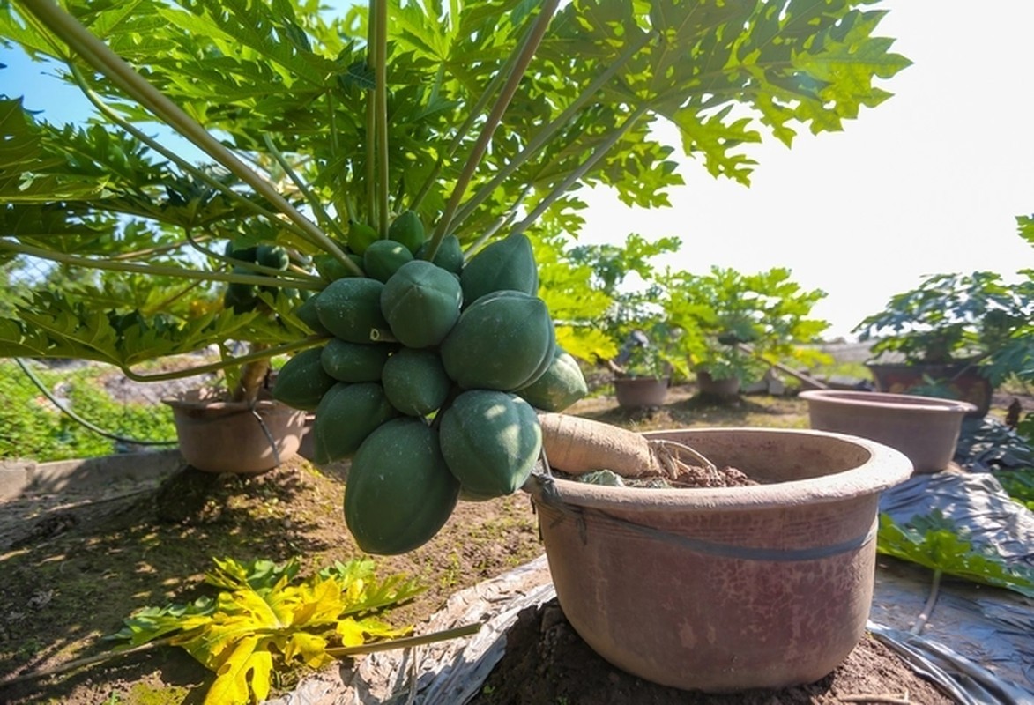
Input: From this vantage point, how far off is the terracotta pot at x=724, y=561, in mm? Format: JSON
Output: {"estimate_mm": 1135}
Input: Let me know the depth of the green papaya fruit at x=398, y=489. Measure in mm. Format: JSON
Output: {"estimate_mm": 945}
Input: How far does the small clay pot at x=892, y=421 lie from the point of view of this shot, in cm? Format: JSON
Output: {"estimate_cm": 257.3}
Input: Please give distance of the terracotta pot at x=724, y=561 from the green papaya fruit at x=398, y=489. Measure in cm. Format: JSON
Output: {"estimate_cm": 54.6}
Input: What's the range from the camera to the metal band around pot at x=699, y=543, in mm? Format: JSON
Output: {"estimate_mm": 1133}
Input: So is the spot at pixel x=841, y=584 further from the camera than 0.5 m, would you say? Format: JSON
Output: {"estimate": true}
